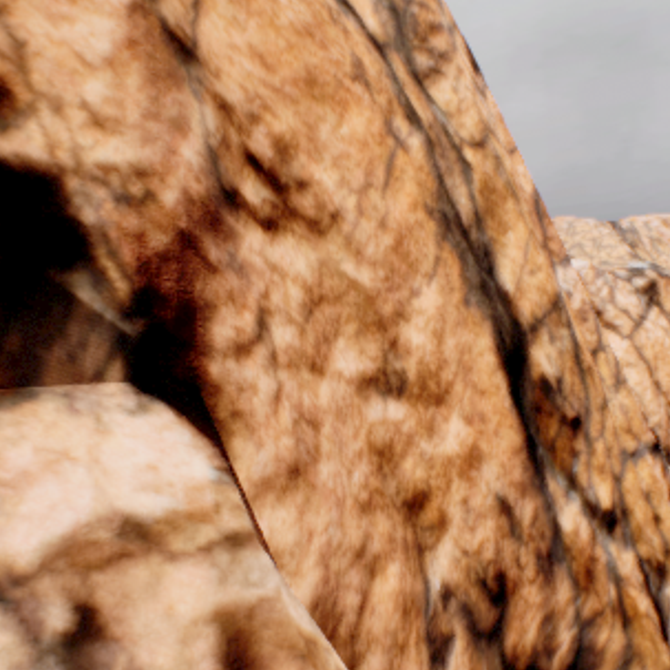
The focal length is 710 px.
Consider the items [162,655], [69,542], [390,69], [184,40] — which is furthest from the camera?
[390,69]

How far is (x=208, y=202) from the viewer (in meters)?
5.08

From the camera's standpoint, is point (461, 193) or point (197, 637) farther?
point (461, 193)

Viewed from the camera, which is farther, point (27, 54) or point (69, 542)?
point (27, 54)

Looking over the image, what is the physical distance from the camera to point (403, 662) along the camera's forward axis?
19.1 feet

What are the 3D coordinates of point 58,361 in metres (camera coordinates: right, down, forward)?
(-1.53, 0.16, 3.93)

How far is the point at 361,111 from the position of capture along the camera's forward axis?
23.8 feet

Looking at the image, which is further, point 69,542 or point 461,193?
point 461,193

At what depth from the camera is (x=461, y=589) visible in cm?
694

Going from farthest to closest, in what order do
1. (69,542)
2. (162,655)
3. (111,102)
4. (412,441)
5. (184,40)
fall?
(412,441), (184,40), (111,102), (69,542), (162,655)

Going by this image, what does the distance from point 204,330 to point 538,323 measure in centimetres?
619

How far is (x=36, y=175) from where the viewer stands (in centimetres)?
384

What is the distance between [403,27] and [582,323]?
545cm

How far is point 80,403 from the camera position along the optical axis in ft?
12.8

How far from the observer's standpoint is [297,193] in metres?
6.21

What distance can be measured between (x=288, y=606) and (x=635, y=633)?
854 cm

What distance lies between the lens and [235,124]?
5.72 m

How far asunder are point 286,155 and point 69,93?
2275 mm

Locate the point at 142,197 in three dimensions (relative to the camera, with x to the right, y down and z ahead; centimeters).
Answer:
(-120, -85, 448)

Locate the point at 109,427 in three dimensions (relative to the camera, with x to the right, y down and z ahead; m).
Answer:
(-1.20, 0.50, 3.77)

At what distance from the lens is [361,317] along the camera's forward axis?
6.56 meters

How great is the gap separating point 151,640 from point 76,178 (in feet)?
8.39

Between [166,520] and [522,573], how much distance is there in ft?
19.0
